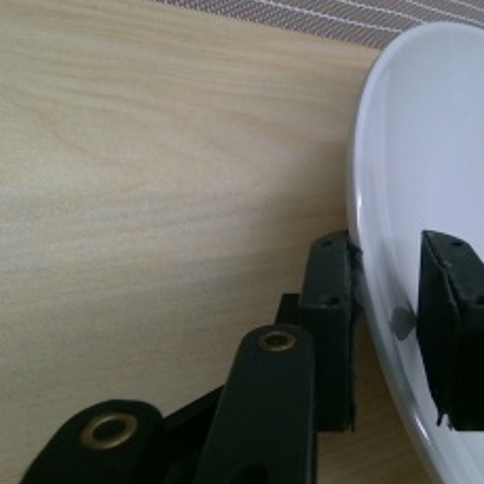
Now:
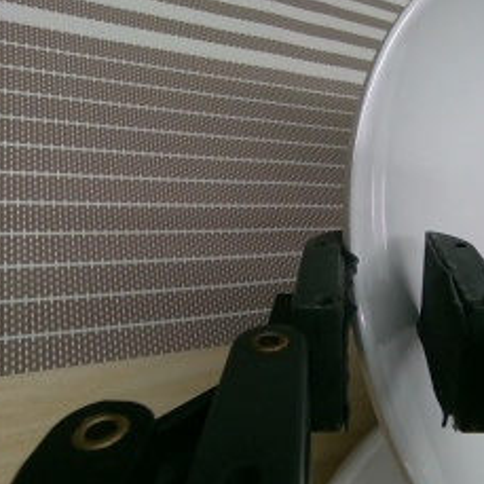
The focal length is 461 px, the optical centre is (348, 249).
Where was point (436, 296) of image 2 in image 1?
on the gripper
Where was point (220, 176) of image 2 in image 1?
out of view
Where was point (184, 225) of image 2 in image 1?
out of view
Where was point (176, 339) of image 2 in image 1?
[308, 26]
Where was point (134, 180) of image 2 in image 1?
out of view
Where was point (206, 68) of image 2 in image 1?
out of view
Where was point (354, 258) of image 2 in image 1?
on the gripper
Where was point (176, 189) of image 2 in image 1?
out of view
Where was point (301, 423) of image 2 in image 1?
on the gripper
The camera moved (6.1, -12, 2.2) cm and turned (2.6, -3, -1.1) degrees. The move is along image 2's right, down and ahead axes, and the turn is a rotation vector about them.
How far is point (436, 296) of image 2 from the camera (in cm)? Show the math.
Same point in image 1: it moves with the camera, so can't triangulate
Depth ≈ 9.0 cm
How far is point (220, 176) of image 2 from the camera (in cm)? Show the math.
Same point in image 1: out of view, so can't triangulate
Depth ≈ 21.4 cm
